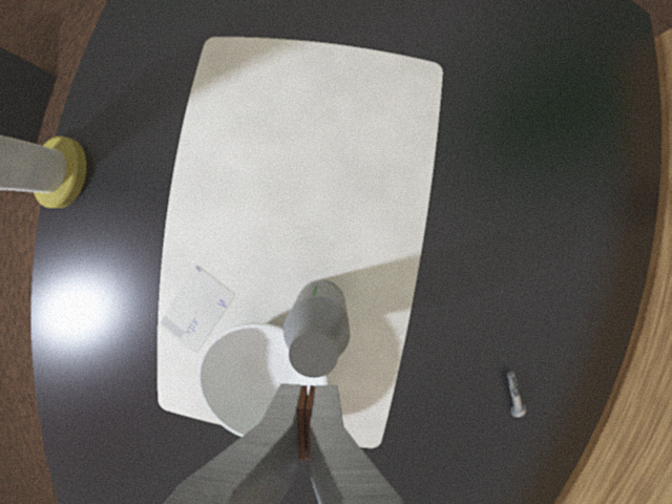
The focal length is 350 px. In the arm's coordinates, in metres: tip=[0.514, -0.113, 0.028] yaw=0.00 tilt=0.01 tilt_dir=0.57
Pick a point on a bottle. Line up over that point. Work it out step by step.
Bottle: at (317, 317)
Going straight down, the gripper lands at: (317, 349)
Error right in the picture: about -0.001 m
Error up in the picture: about 0.013 m
Picture right, in the arm's axes = (cos(yaw), sin(yaw)) = (cos(0.00), sin(0.00)) = (1.000, 0.000)
Picture up, in the arm's axes = (-sin(yaw), cos(yaw)) = (0.000, 1.000)
Move = error right * picture right + error up * picture up = -0.001 * (1.000, 0.000) + 0.013 * (0.000, 1.000) = (-0.001, 0.013) m
New position = tip + move = (0.514, -0.113) + (-0.001, 0.013) = (0.513, -0.100) m
Length of the move = sqrt((-0.001)^2 + 0.013^2) = 0.013 m
Lined up already (within 0.02 m)? 0.013 < 0.02, so yes
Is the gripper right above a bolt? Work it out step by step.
Bolt: at (516, 396)
Going straight down, the gripper lands at: (317, 349)
Error right in the picture: about 0.227 m
Error up in the picture: about -0.118 m
Picture right, in the arm's axes = (cos(yaw), sin(yaw)) = (cos(0.00), sin(0.00)) = (1.000, 0.000)
Picture up, in the arm's axes = (-sin(yaw), cos(yaw)) = (0.000, 1.000)
Move = error right * picture right + error up * picture up = 0.227 * (1.000, 0.000) + (-0.118) * (0.000, 1.000) = (0.227, -0.118) m
New position = tip + move = (0.514, -0.113) + (0.227, -0.118) = (0.741, -0.231) m
Length of the move = sqrt(0.227^2 + (-0.118)^2) = 0.256 m
Lined up (within 0.02 m)? 0.256 >= 0.02, so no
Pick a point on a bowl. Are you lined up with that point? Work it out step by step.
Bowl: at (246, 374)
Going straight down, the gripper lands at: (317, 349)
Error right in the picture: about -0.083 m
Error up in the picture: about -0.086 m
Picture right, in the arm's axes = (cos(yaw), sin(yaw)) = (cos(0.00), sin(0.00)) = (1.000, 0.000)
Picture up, in the arm's axes = (-sin(yaw), cos(yaw)) = (0.000, 1.000)
Move = error right * picture right + error up * picture up = -0.083 * (1.000, 0.000) + (-0.086) * (0.000, 1.000) = (-0.083, -0.086) m
New position = tip + move = (0.514, -0.113) + (-0.083, -0.086) = (0.431, -0.199) m
Length of the move = sqrt((-0.083)^2 + (-0.086)^2) = 0.120 m
Lined up (within 0.02 m)? 0.120 >= 0.02, so no
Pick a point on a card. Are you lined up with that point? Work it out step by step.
Card: at (196, 309)
Going straight down, the gripper lands at: (317, 349)
Error right in the picture: about -0.137 m
Error up in the picture: about -0.016 m, ignoring height (the point only appears above the landing spot because of the viewpoint)
Picture right, in the arm's axes = (cos(yaw), sin(yaw)) = (cos(0.00), sin(0.00)) = (1.000, 0.000)
Picture up, in the arm's axes = (-sin(yaw), cos(yaw)) = (0.000, 1.000)
Move = error right * picture right + error up * picture up = -0.137 * (1.000, 0.000) + (-0.016) * (0.000, 1.000) = (-0.137, -0.016) m
New position = tip + move = (0.514, -0.113) + (-0.137, -0.016) = (0.377, -0.129) m
Length of the move = sqrt((-0.137)^2 + (-0.016)^2) = 0.138 m
Lined up (within 0.02 m)? 0.138 >= 0.02, so no
